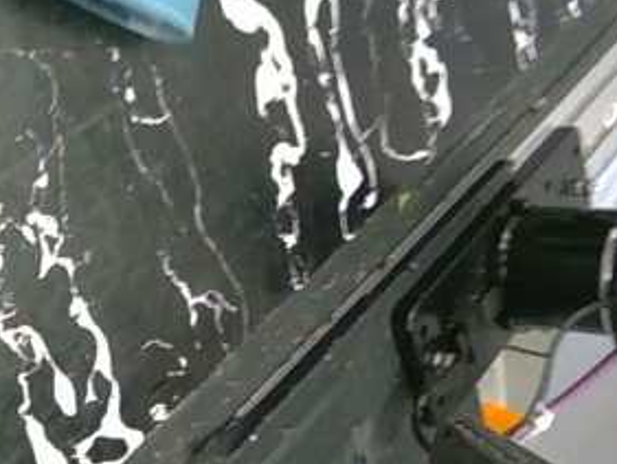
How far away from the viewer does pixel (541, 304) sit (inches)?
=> Pixel (541, 304) sits about 18.9 in away.
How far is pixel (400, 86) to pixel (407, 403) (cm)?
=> Around 14.6 cm.
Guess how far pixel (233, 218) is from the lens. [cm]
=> That's 34.6 cm.
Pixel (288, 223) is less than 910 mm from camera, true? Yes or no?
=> Yes.
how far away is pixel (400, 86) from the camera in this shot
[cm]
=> Roughly 43.2 cm from the viewpoint.
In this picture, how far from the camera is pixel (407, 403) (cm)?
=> 45.2 cm from the camera.
